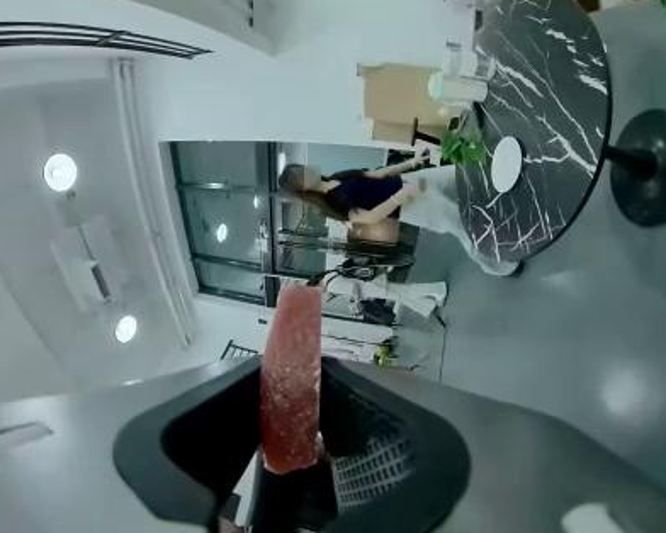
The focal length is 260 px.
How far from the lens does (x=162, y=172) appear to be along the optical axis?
12.137 feet

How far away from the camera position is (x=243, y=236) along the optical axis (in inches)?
187.25

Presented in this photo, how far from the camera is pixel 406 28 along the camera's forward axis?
232.1 centimetres

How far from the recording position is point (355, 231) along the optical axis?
169.72 inches

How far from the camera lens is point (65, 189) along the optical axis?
90.21 inches

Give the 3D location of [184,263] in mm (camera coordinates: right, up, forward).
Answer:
(-3109, -1, 4882)

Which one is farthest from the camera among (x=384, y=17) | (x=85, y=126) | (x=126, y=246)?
(x=126, y=246)

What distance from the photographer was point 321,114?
3041 mm

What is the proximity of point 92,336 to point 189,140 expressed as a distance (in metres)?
4.25

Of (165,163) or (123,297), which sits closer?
(165,163)

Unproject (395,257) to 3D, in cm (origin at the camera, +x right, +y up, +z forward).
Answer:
(108.5, 15.4, 448.1)

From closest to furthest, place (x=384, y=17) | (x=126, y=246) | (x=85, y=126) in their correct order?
(x=384, y=17)
(x=85, y=126)
(x=126, y=246)

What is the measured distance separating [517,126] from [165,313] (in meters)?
6.92

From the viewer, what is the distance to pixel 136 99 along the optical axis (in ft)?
9.56

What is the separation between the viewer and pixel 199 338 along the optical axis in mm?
6057

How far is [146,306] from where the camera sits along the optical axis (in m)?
5.15

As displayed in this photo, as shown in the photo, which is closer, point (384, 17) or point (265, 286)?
point (384, 17)

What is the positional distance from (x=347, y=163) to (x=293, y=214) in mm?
1298

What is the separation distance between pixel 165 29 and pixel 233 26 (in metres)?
0.73

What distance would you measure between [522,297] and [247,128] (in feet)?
12.14

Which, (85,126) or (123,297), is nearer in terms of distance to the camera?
(85,126)

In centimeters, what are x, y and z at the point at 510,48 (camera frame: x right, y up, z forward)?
(54.1, 60.7, 52.0)

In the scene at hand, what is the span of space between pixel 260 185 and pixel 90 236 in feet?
9.82
